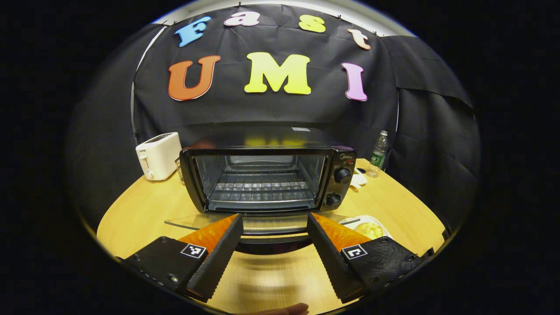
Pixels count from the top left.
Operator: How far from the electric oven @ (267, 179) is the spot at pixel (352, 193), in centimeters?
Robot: 26.6 centimeters
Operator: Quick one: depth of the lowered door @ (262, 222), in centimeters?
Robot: 28.2 centimeters
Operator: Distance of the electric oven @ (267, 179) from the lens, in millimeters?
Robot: 380 millimeters
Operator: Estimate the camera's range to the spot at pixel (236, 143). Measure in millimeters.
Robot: 230 millimeters
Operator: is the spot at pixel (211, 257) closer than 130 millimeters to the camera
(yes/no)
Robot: yes
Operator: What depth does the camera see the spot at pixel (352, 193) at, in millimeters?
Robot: 378 millimeters
